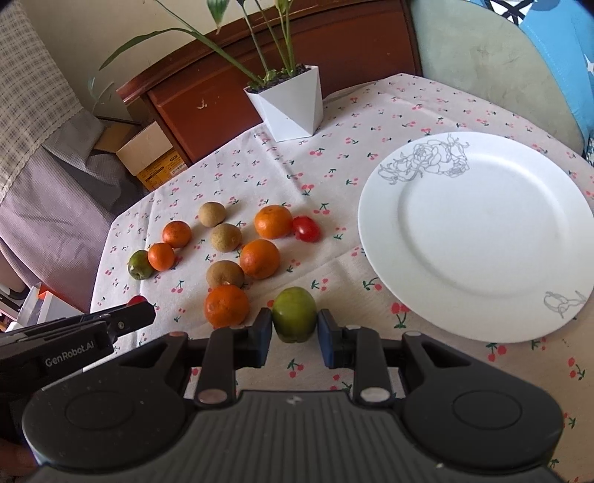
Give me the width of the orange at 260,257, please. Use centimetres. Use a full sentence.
The estimated width of the orange at 260,257 is 3.1 centimeters.

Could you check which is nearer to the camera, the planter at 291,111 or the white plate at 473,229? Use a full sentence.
Out of the planter at 291,111 and the white plate at 473,229, closest to the camera is the white plate.

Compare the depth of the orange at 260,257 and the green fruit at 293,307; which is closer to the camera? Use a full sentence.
Between the orange at 260,257 and the green fruit at 293,307, the lens is nearest to the green fruit.

